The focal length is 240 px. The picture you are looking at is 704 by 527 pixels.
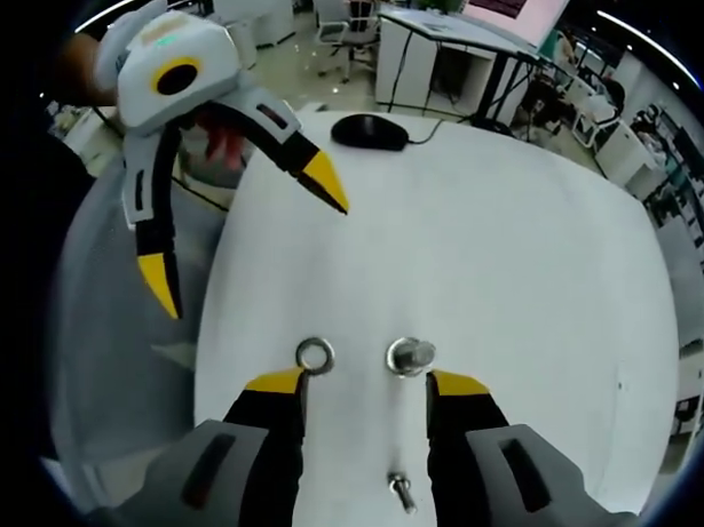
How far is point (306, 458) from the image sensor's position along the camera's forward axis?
166 mm

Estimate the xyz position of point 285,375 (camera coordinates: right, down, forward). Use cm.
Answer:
(-3.0, 5.1, 9.9)

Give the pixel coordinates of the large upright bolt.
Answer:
[411,356]

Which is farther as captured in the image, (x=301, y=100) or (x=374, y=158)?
(x=301, y=100)

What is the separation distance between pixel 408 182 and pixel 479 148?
17.1 centimetres

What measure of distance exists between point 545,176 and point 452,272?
307 mm

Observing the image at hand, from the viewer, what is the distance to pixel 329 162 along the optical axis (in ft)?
0.523

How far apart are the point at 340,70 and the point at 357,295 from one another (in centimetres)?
271.5

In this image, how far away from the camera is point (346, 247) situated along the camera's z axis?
0.838ft

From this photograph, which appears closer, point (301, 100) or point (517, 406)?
point (517, 406)

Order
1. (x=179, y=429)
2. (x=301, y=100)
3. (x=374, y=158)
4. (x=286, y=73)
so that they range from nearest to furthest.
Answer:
(x=179, y=429) < (x=374, y=158) < (x=301, y=100) < (x=286, y=73)

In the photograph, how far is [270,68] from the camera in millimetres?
2180

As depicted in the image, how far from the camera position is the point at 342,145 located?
326mm

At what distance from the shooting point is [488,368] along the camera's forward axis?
199mm

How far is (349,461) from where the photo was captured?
0.166 meters

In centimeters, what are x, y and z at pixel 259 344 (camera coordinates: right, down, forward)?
(-8.9, 7.8, 21.3)

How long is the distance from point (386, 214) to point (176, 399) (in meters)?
0.316

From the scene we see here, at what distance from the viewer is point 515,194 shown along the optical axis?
294 mm
